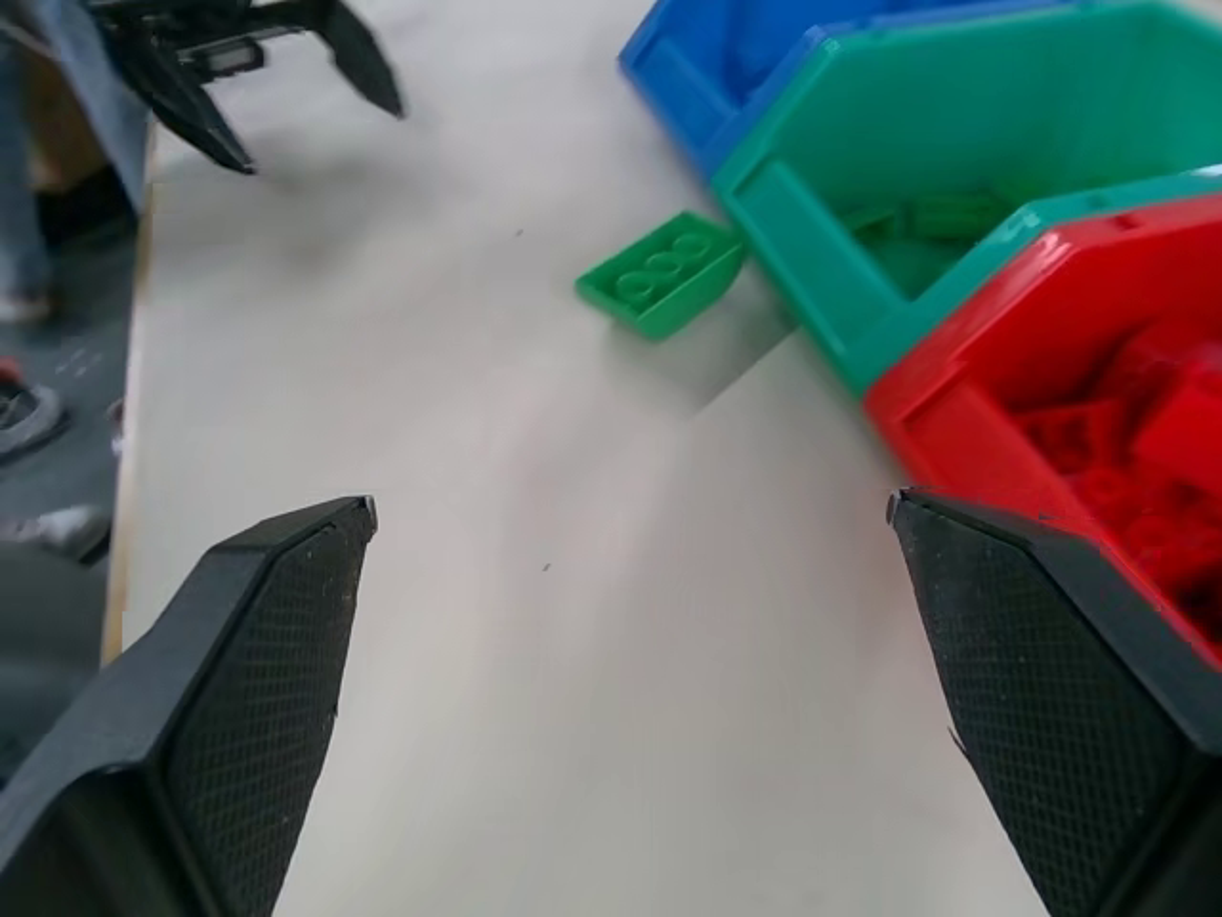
In the real world, how wide is the small green block at [680, 268]? about 35 mm
Is it the small green block at [680, 268] or the blue block at [680, 42] that's closer to the camera? the small green block
Measure how far the small green block at [680, 268] and the blue block at [680, 42] are from each other. about 152 mm
